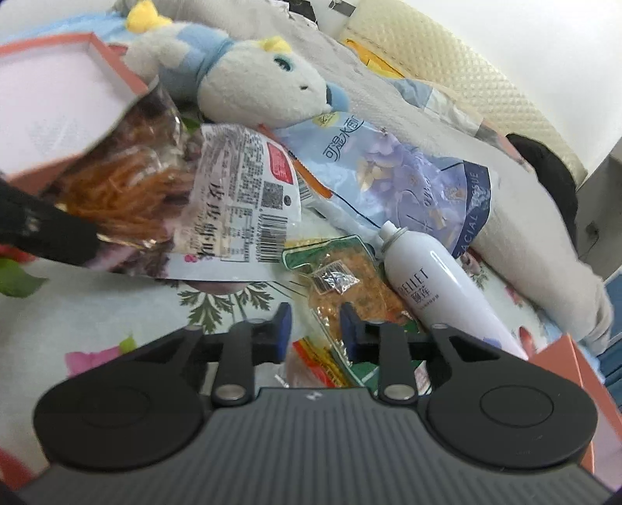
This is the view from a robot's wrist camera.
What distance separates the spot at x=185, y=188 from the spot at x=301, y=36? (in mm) 474 mm
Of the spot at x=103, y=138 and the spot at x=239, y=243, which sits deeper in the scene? the spot at x=239, y=243
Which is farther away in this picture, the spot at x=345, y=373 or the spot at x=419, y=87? the spot at x=419, y=87
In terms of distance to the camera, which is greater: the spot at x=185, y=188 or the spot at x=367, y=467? the spot at x=185, y=188
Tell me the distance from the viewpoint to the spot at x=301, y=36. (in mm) 444 mm
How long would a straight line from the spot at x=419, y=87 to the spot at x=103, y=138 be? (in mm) 852 mm
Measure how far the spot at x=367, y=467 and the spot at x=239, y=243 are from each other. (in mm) 158 mm
